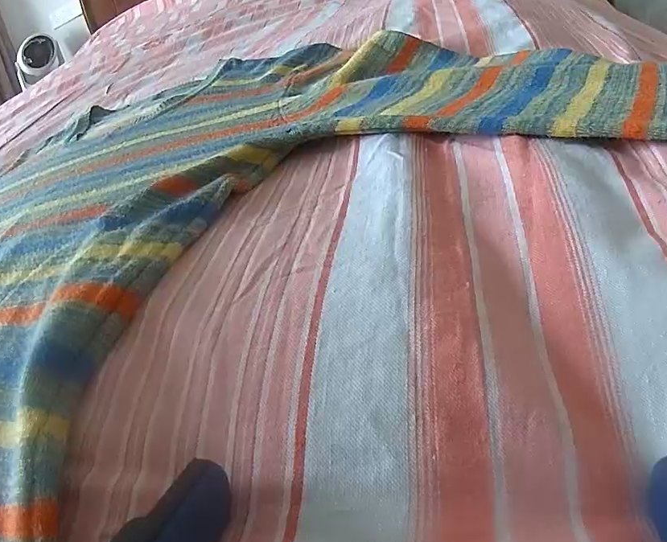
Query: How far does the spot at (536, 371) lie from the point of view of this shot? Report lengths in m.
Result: 0.10
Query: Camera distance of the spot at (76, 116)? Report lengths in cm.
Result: 52
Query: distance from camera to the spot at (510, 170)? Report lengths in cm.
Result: 17
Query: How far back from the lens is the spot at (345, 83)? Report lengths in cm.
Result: 29
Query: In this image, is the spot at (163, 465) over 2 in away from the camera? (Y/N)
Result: Y
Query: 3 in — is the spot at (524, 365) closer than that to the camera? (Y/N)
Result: N
